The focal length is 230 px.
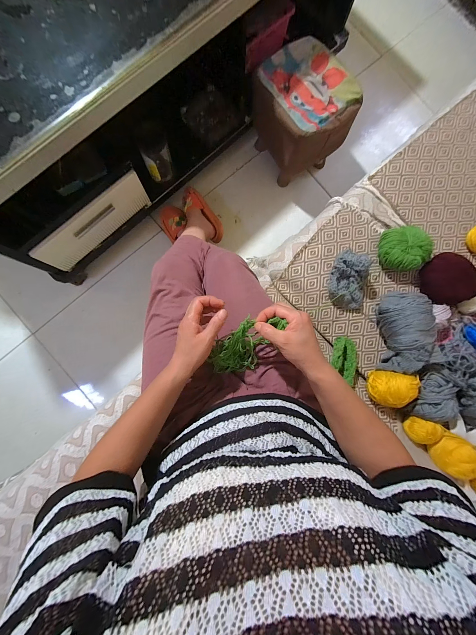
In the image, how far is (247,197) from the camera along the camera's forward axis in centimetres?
89.0

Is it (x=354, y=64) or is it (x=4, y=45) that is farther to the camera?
(x=354, y=64)

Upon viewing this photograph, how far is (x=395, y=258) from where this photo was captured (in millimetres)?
468

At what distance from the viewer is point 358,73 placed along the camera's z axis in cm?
94.7

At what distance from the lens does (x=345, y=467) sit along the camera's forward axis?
252mm

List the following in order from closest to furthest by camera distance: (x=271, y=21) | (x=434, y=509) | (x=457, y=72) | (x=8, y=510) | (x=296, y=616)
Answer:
1. (x=296, y=616)
2. (x=434, y=509)
3. (x=8, y=510)
4. (x=271, y=21)
5. (x=457, y=72)

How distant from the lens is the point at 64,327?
2.666 feet

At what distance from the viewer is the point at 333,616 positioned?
15.4 centimetres

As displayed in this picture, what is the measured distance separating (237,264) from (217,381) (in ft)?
0.780

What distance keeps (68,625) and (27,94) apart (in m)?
0.740

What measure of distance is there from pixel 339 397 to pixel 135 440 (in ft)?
0.913

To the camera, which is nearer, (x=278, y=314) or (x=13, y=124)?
(x=278, y=314)

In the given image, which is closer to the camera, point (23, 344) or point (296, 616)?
point (296, 616)

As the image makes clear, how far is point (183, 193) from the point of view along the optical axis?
82.2 centimetres

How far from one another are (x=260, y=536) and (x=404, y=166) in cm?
70.3

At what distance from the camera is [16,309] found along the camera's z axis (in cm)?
80.9

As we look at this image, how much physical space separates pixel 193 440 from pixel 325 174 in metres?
1.042

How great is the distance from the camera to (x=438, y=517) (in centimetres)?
22.9

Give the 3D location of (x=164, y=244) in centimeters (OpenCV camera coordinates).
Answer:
(-28.5, -28.5, 90.6)

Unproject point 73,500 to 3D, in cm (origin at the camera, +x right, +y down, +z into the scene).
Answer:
(-17.4, 19.3, 24.6)

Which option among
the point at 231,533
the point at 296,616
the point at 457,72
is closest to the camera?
the point at 296,616

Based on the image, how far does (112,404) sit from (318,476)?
0.417m

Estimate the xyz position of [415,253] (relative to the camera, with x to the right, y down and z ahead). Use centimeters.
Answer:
(35.4, -12.7, 46.4)
